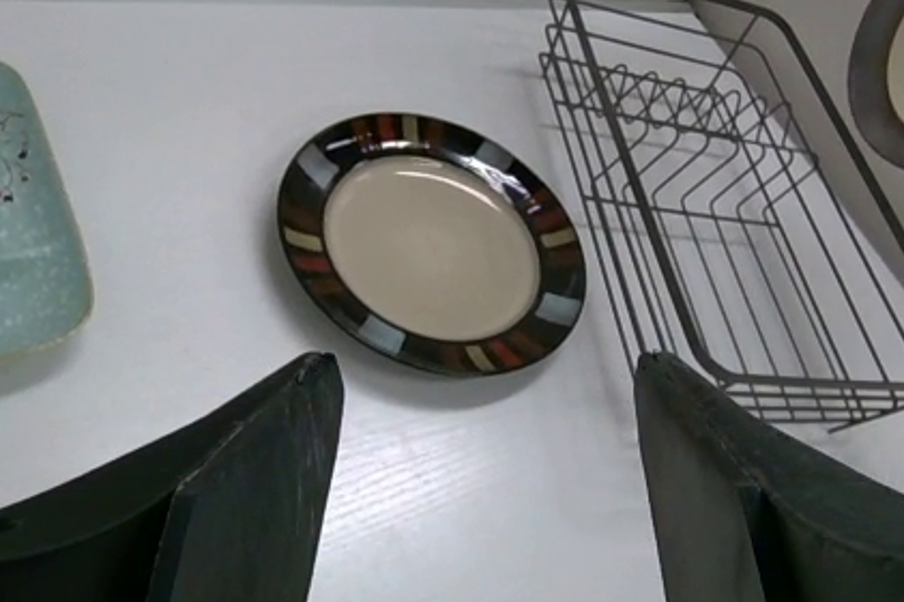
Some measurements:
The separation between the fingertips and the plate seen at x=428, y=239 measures 17.4 in.
